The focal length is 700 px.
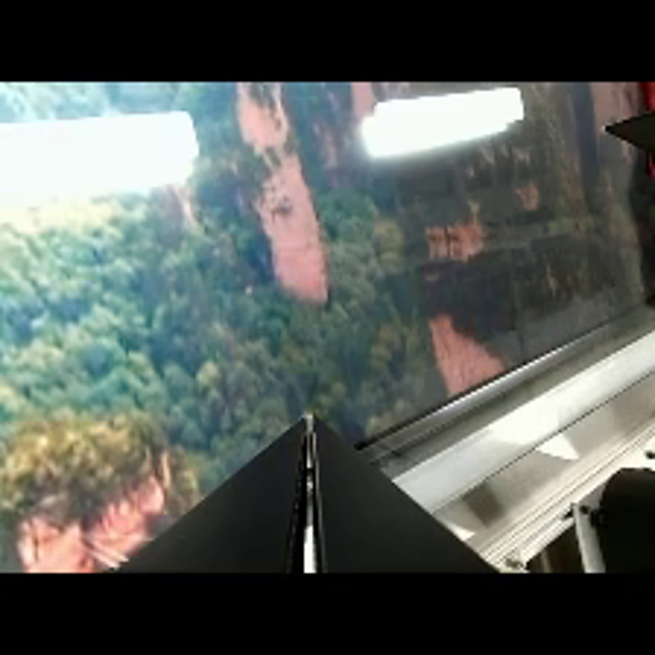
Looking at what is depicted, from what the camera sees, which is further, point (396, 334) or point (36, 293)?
point (396, 334)

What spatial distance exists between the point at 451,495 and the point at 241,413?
0.197 meters

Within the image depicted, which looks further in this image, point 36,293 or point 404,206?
point 404,206

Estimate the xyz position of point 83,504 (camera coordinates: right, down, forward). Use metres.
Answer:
(-0.127, 0.095, 0.403)

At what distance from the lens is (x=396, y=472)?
20.78 inches

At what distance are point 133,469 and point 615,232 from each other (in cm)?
58.1

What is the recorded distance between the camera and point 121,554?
16.38 inches

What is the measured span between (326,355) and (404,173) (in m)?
0.166

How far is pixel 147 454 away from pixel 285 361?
0.382 ft

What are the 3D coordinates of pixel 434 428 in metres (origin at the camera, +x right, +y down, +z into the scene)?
(0.105, 0.072, 0.568)

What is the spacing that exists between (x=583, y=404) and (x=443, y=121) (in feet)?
0.989

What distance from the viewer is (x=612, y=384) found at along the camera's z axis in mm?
709

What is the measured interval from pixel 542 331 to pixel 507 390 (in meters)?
0.083

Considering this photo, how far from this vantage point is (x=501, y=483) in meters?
0.599

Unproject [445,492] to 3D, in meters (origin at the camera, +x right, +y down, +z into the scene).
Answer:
(0.111, 0.121, 0.553)

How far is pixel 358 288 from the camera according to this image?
0.532m

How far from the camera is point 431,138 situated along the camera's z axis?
583 mm

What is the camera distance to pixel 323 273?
0.512 m

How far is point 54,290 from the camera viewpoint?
0.390m

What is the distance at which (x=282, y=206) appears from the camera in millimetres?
490

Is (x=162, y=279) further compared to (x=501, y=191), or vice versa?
(x=501, y=191)
